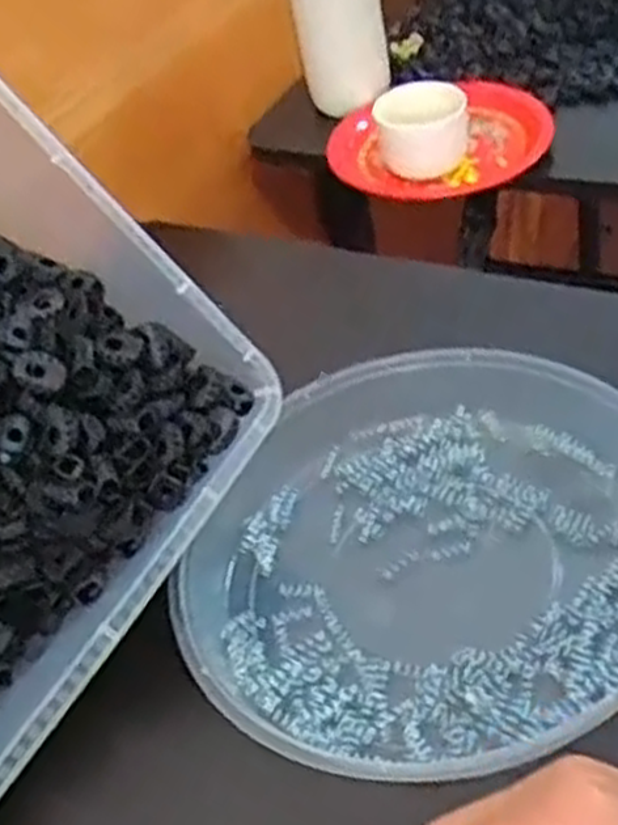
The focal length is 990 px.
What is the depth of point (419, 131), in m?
0.706
